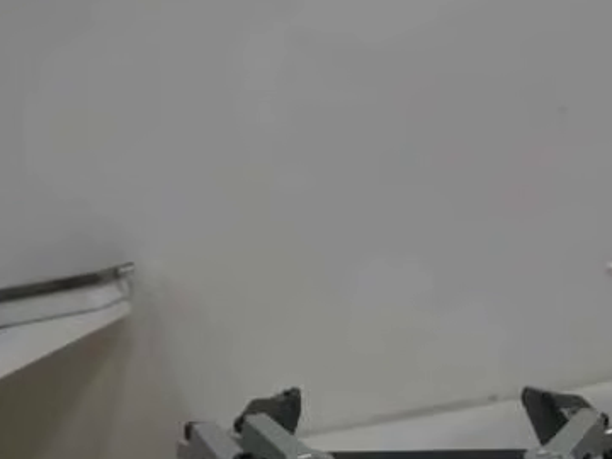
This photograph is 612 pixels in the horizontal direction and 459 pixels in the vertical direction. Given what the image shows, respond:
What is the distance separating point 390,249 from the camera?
0.64 metres

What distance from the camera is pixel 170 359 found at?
2.287 ft

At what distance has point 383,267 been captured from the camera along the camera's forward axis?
64.6cm

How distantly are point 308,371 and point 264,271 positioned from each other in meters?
0.13

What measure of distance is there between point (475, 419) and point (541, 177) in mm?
282

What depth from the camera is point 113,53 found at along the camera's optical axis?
685mm

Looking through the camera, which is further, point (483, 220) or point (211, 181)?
point (211, 181)

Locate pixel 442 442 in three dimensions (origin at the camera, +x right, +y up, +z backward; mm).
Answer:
(145, -226, -567)

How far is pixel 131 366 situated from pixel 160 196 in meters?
0.21

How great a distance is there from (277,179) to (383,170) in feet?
0.40

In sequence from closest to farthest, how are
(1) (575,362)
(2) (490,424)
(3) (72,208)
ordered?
(2) (490,424)
(1) (575,362)
(3) (72,208)

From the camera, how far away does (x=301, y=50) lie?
0.65 meters

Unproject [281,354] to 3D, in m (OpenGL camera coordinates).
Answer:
(-0.028, -0.150, -0.674)

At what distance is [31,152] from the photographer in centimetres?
70.9

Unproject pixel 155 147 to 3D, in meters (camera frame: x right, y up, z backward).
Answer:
(-0.170, 0.093, -0.682)

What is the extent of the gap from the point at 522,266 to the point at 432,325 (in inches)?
4.92

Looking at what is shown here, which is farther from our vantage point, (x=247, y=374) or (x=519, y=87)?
(x=247, y=374)

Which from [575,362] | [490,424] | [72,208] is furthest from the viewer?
[72,208]

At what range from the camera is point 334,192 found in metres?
0.65

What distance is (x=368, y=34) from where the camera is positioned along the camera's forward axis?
632mm

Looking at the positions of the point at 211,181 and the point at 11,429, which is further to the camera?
the point at 11,429

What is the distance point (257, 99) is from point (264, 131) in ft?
0.12

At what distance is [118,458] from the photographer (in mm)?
719
